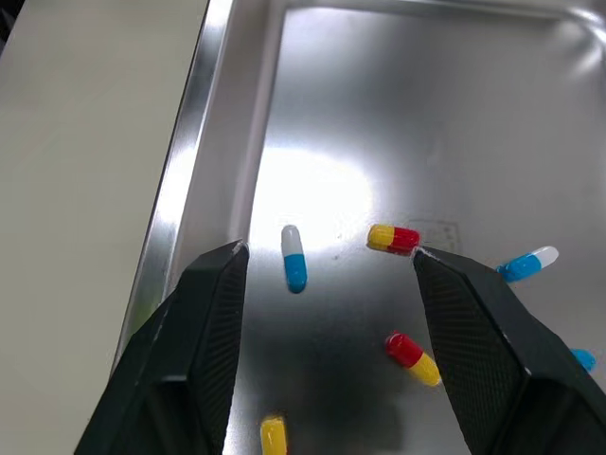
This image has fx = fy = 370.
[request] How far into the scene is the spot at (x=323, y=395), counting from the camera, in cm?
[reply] 12.6 centimetres
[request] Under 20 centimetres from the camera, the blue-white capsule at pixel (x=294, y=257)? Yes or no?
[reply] yes
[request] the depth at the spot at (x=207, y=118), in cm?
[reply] 13.6 centimetres
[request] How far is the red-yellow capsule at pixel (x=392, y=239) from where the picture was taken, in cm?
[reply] 14.2 centimetres
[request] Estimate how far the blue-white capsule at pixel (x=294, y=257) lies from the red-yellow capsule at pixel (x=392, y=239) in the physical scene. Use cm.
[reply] 3.8 centimetres
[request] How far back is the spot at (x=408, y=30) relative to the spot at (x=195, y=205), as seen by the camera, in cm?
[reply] 5.5 centimetres
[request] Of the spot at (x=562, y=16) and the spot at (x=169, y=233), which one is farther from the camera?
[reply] the spot at (x=562, y=16)
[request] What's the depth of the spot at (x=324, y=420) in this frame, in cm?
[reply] 12.3 centimetres
